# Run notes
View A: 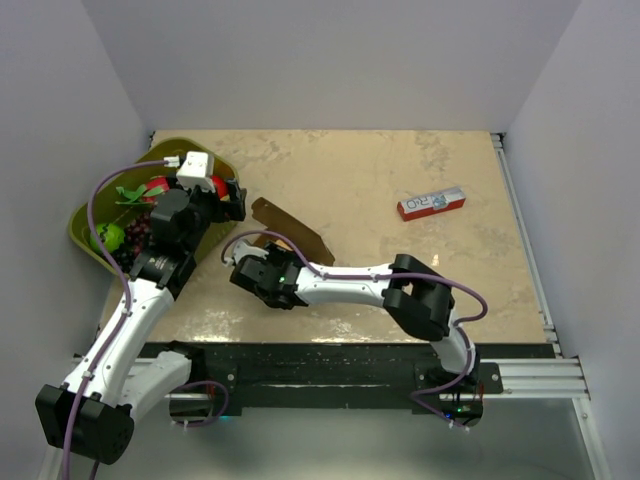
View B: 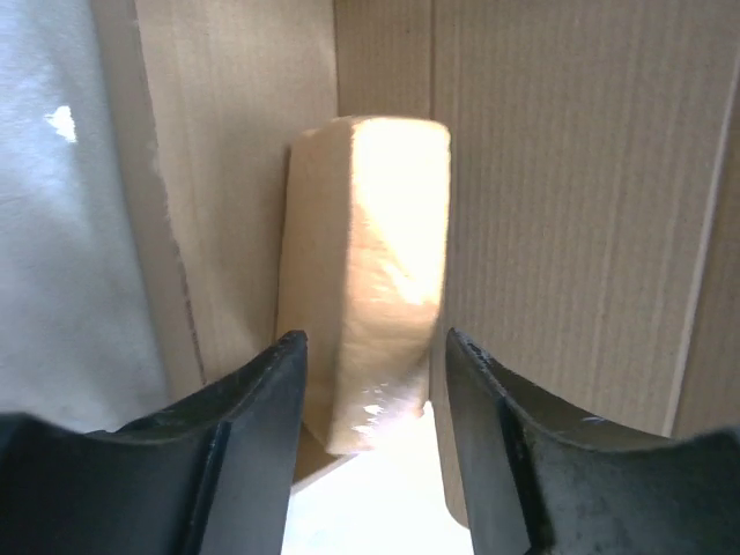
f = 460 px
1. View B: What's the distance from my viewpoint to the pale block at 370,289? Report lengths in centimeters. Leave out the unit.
13.8
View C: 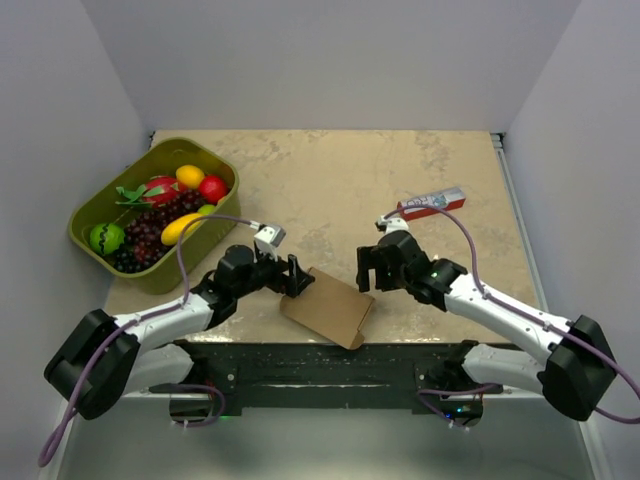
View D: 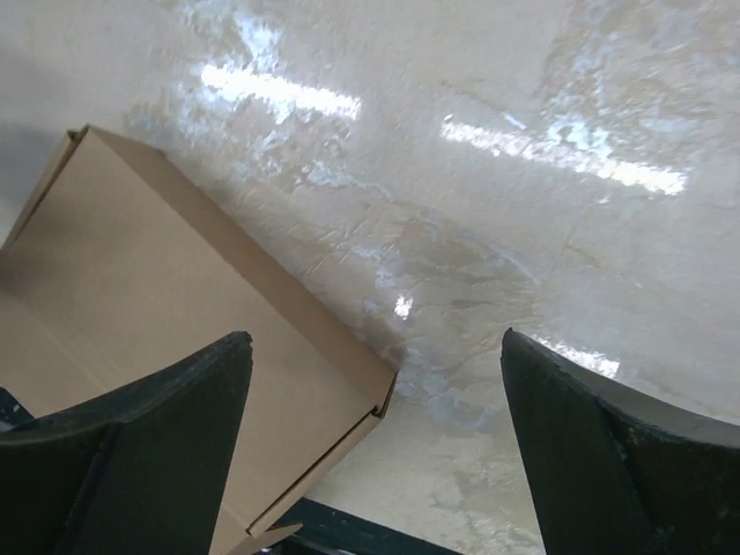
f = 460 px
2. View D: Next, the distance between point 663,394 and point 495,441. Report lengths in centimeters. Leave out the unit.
8.3
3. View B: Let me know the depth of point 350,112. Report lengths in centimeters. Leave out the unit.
19.3
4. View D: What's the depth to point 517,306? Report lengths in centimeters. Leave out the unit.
22.2
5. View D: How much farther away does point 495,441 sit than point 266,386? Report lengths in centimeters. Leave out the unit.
3.8
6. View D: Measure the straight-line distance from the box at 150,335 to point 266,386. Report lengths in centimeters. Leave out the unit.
5.8
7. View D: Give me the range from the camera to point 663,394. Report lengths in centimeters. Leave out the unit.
21.5
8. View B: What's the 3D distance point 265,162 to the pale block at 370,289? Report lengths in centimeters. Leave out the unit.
7.8
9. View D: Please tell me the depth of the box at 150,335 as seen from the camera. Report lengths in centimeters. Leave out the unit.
20.4
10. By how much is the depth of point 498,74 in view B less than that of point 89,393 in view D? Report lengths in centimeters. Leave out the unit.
7.4
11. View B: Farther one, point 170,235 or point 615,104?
point 170,235
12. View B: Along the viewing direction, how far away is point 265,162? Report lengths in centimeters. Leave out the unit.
18.1
